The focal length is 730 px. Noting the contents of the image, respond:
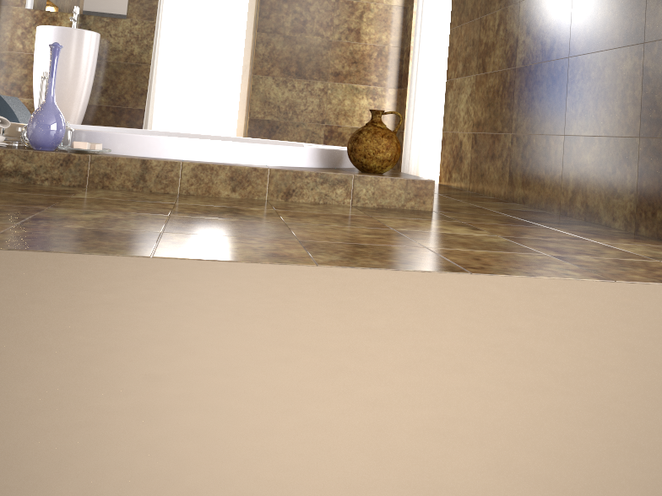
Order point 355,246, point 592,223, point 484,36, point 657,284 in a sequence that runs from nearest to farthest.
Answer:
point 657,284
point 355,246
point 592,223
point 484,36

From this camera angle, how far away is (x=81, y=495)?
57 centimetres

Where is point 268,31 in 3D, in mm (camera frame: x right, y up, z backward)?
(-526, 1765, -5833)

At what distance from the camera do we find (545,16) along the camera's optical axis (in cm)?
343

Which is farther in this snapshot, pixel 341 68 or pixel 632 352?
pixel 341 68

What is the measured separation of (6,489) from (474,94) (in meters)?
4.12

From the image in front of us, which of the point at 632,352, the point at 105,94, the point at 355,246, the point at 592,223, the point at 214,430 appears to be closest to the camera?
the point at 214,430

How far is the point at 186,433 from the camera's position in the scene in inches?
27.3

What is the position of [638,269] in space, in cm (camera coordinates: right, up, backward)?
(76, -5, -186)

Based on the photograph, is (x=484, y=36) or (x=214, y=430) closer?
(x=214, y=430)

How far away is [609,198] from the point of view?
9.55ft

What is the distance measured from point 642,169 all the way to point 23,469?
2.53 meters

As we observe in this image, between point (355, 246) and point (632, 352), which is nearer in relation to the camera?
point (632, 352)

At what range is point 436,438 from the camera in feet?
2.40

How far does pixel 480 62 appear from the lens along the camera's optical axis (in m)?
4.28

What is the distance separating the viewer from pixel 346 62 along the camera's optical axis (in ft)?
19.6

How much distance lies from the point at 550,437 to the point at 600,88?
8.25ft

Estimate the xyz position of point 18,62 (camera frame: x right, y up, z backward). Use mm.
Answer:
(-2446, 1425, -5567)

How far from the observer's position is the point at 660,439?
2.53 ft

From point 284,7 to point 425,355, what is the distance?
5299 millimetres

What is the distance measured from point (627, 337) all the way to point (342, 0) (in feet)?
17.1

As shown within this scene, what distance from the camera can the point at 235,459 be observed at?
25.7 inches

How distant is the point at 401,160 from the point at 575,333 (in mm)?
4913
